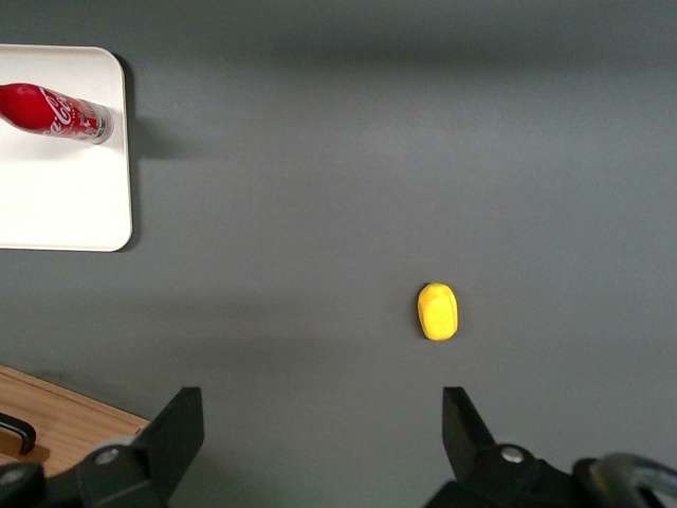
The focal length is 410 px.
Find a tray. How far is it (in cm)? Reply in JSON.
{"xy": [65, 187], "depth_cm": 55.5}
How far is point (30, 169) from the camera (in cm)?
55.2
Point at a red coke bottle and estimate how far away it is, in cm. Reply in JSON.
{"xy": [36, 110], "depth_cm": 42.2}
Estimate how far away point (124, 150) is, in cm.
54.5
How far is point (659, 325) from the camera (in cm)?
57.6
